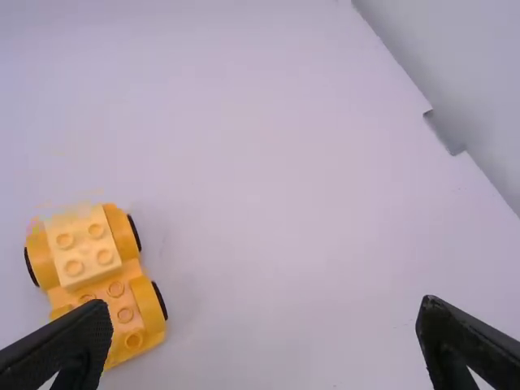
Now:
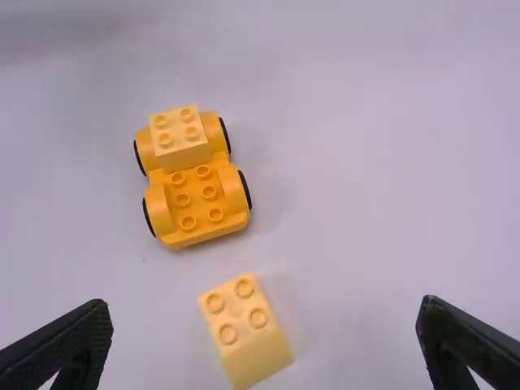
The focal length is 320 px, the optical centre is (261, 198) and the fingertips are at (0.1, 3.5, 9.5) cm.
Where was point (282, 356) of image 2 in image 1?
out of view
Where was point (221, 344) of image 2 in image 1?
out of view
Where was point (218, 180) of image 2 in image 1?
[133, 298]
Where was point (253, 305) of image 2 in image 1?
out of view
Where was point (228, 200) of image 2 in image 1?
[145, 320]
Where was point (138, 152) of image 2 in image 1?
[30, 262]
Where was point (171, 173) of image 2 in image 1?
[77, 292]
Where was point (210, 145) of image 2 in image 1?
[122, 257]
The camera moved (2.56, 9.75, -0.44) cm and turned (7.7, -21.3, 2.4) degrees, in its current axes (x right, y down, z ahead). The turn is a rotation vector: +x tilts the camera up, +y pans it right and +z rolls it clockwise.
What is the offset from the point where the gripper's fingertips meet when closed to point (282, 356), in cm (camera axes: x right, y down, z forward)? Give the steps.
In image 1: out of view, so can't triangulate
Depth by eye ~ 15.6 cm
Right of the camera = (x - centre x) * depth / focal length = (282 - 261) * 15.6 / 320 = 1.0 cm
Down from the camera = (y - centre y) * depth / focal length = (356 - 198) * 15.6 / 320 = 7.7 cm
From the fingertips = (right, down, depth) - fingertips = (1.0, 7.7, 15.6) - (0.1, 3.5, 9.5) = (0.9, 4.2, 6.1) cm
If I closed now, would that point be between the fingertips? no
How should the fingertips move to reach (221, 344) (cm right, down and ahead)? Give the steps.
In image 1: out of view, so can't triangulate
Depth by eye ~ 14.8 cm
Right of the camera = (x - centre x) * depth / focal length = (221 - 261) * 14.8 / 320 = -1.9 cm
Down from the camera = (y - centre y) * depth / focal length = (344 - 198) * 14.8 / 320 = 6.8 cm
From the fingertips = (right, down, depth) - fingertips = (-1.9, 6.8, 14.8) - (0.1, 3.5, 9.5) = (-2.0, 3.3, 5.3) cm
If I closed now, would that point be between the fingertips? no
